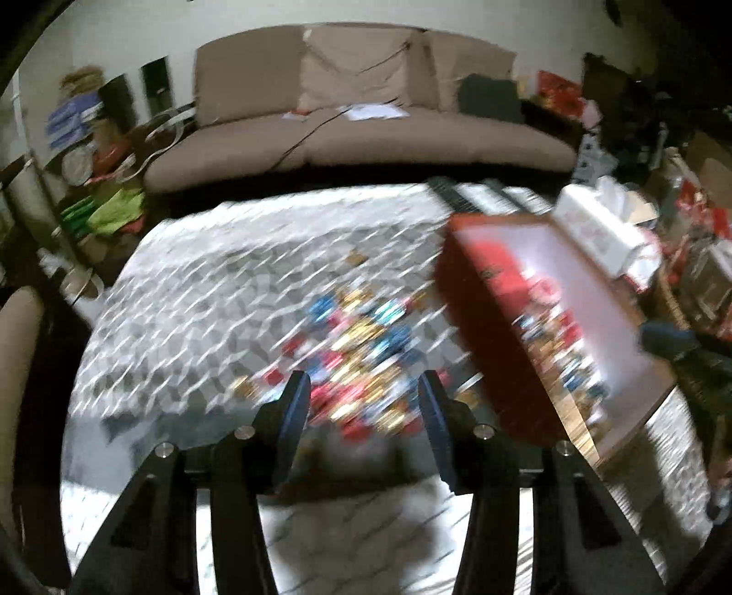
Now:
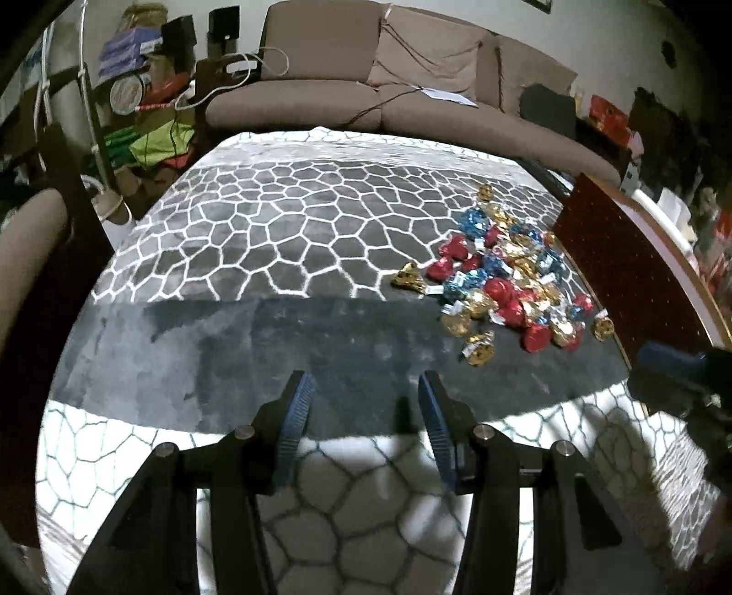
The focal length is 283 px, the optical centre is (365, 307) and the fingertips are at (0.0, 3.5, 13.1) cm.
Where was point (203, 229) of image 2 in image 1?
[124, 352]
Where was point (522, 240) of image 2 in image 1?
[363, 324]
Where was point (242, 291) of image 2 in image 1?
[148, 409]
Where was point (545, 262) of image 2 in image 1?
[375, 352]
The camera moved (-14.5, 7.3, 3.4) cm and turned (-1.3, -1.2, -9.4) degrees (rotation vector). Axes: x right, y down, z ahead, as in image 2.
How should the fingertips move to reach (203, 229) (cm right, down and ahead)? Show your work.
Match in image 1: (124, 352)
Lens distortion: too large to triangulate
Estimated depth ≈ 22.7 cm
Right of the camera ≈ -15.2 cm
Down from the camera ≈ -7.3 cm
From the fingertips = (right, down, depth) - fingertips = (-15.2, -7.3, 22.7) - (0.0, 3.5, 13.1) = (-15.2, -10.8, 9.6) cm
Between the fingers? no
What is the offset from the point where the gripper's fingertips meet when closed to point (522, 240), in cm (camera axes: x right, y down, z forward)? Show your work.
Match in image 1: (363, 324)
Lens distortion: too large to triangulate
Estimated depth ≈ 22.0 cm
Right of the camera ≈ 14.0 cm
Down from the camera ≈ -6.0 cm
From the fingertips = (right, down, depth) - fingertips = (14.0, -6.0, 22.0) - (0.0, 3.5, 13.1) = (14.0, -9.5, 8.9) cm
Between the fingers? no
